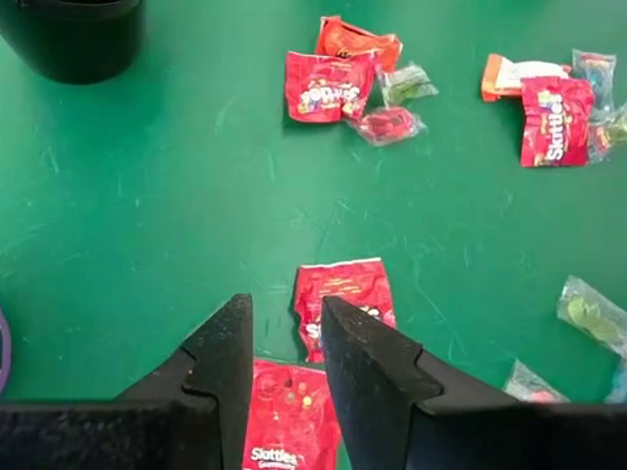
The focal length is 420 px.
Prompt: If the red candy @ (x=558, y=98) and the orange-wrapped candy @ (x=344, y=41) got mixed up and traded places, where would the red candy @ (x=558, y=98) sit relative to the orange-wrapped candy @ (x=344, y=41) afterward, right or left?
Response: Left.

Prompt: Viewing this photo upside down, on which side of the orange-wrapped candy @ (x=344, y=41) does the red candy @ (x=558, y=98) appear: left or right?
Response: Left.

